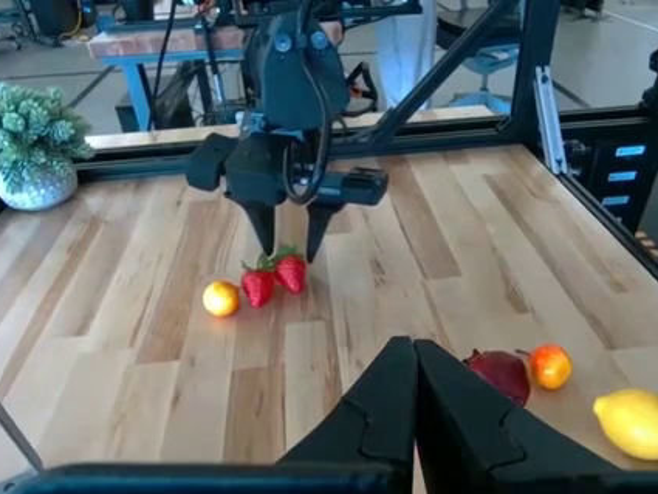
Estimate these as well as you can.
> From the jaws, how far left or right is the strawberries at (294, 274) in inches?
Left 3.1 inches.
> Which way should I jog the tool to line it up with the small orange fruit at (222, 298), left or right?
Left.
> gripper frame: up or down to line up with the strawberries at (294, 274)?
Down.
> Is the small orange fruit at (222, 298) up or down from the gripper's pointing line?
Down.
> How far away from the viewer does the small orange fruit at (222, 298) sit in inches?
17.9 inches.
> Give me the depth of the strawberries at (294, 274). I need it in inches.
18.9 inches.
